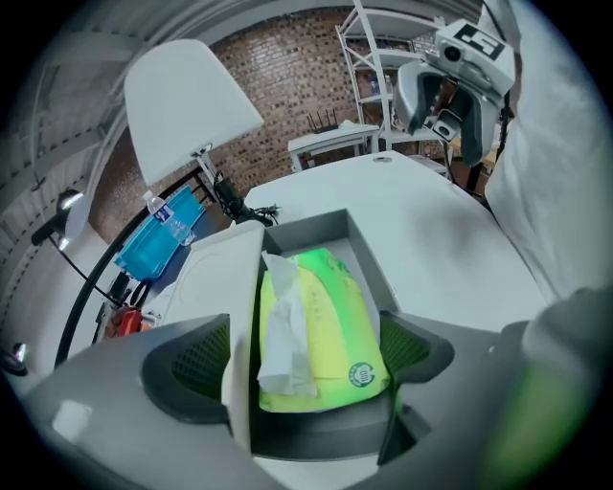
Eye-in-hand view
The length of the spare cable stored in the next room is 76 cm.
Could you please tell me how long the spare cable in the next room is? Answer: It is 76 cm long.
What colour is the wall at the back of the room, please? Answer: The back wall is a brownish brick colour.
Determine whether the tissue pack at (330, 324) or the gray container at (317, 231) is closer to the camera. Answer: Should be the tissue pack.
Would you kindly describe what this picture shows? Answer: A wide-angle view from a gripper shows a yellow and green pack of tissues in a grey container, with a white table, a lamp, another robotic gripper and a brick wall beyond.
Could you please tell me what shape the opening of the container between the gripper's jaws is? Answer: The container's opening is roughly rectangular.
